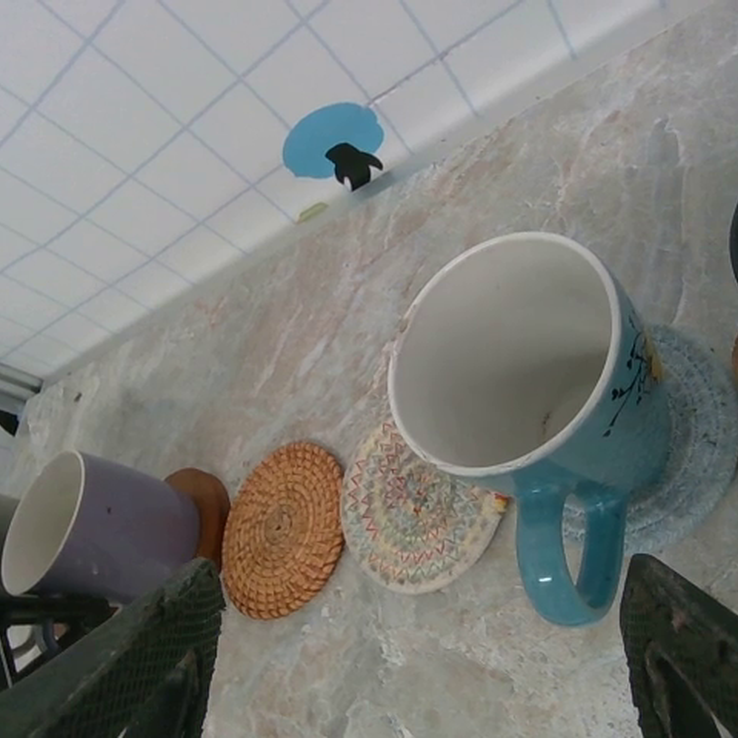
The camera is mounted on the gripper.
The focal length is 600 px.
**Question:** Would moving the gripper leftward in the image take it from the blue mug toward the purple cup?
**Answer:** Yes

**Question:** Approaching the purple cup to sweep it over to the blue mug: come at it from the left or right, in camera terms?
**Answer:** Left

